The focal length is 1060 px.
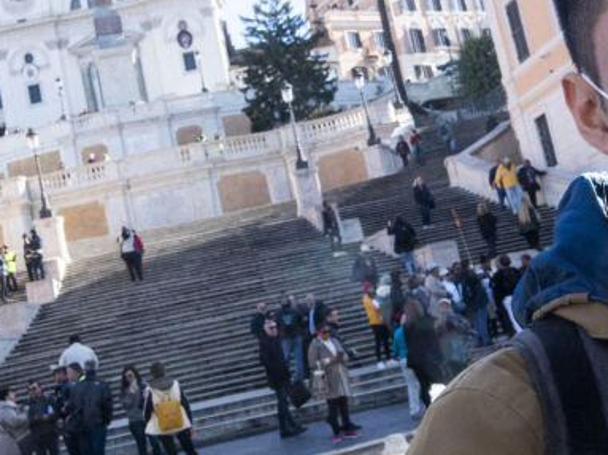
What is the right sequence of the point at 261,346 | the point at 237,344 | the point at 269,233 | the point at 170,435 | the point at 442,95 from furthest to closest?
the point at 442,95
the point at 269,233
the point at 237,344
the point at 261,346
the point at 170,435

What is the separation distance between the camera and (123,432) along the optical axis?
17.9 metres

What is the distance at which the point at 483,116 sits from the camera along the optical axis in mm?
53953

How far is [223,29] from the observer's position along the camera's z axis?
76.7 m

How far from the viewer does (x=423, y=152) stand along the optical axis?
41009mm

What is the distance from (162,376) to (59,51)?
210 feet

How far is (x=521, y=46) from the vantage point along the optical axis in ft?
97.6

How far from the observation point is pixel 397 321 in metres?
15.7

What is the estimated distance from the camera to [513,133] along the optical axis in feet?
106

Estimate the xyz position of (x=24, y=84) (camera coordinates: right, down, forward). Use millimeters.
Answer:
(-19244, -9897, 73449)

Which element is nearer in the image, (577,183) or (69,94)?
(577,183)

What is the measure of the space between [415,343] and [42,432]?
510cm

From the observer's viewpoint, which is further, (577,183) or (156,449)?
(156,449)

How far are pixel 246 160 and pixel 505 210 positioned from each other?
58.8 feet

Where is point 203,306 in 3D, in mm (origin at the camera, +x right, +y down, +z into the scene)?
(-2239, 1766, 24104)

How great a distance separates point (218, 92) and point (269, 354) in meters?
47.5

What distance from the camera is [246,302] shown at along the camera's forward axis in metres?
23.9

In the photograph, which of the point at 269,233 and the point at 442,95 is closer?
the point at 269,233

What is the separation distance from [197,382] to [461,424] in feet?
61.0

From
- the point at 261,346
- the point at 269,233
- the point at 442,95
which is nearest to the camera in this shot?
the point at 261,346

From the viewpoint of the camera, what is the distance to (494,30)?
101 feet

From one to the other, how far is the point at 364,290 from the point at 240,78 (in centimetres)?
4889

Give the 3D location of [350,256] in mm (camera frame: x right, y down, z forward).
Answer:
(1149, 690, 26407)
